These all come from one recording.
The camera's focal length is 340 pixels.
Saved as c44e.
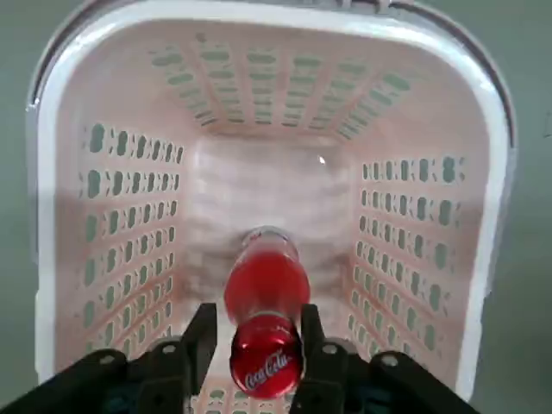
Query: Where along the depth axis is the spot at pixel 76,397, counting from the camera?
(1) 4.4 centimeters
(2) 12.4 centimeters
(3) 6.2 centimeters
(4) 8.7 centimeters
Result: (4) 8.7 centimeters
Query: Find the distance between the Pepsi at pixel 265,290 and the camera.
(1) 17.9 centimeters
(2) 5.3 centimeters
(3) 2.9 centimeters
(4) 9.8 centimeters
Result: (1) 17.9 centimeters
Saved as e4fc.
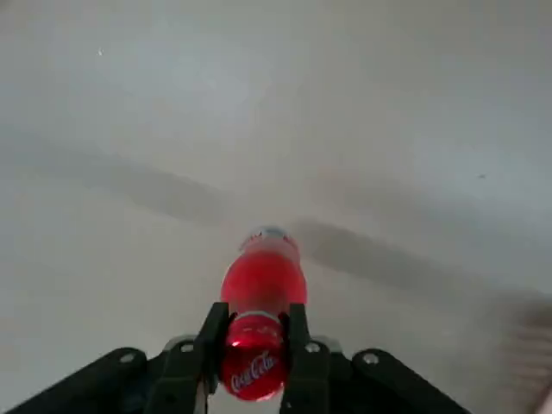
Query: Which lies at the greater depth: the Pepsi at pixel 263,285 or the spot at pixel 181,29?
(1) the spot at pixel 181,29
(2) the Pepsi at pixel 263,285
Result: (1) the spot at pixel 181,29
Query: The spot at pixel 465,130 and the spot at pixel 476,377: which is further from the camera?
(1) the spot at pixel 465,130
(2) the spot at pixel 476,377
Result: (2) the spot at pixel 476,377
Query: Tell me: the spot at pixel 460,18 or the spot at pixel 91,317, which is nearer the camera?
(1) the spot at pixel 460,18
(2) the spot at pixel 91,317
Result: (1) the spot at pixel 460,18
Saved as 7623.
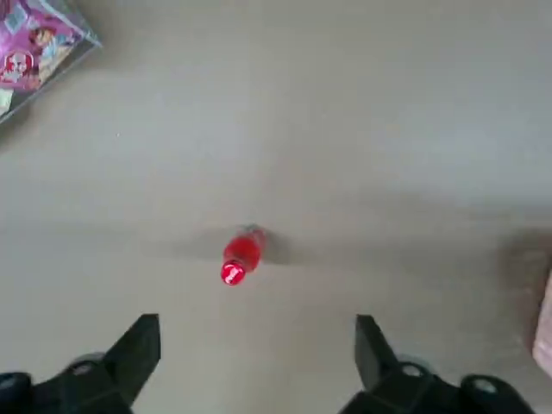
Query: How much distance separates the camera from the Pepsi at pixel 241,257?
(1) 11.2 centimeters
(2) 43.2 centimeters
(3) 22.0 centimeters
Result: (2) 43.2 centimeters
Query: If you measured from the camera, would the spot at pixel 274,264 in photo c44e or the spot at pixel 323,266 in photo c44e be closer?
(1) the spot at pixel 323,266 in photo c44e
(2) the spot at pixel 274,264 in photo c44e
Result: (2) the spot at pixel 274,264 in photo c44e
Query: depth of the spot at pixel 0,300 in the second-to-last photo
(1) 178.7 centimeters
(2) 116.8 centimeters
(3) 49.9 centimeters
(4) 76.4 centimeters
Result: (3) 49.9 centimeters
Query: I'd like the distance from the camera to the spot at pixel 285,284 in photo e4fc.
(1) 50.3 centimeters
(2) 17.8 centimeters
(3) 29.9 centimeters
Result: (2) 17.8 centimeters
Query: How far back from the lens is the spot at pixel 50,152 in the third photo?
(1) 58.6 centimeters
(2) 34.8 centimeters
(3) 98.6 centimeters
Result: (1) 58.6 centimeters
